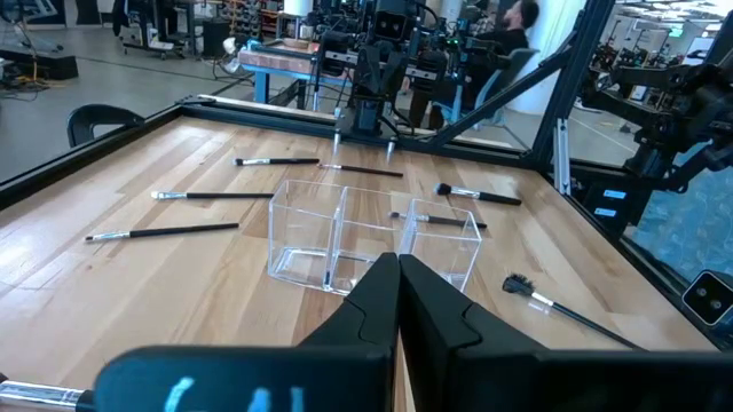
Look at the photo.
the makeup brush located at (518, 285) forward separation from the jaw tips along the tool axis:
24.2 cm.
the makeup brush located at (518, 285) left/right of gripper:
Right.
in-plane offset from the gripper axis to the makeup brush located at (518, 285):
14.5 cm right; 15.1 cm down.
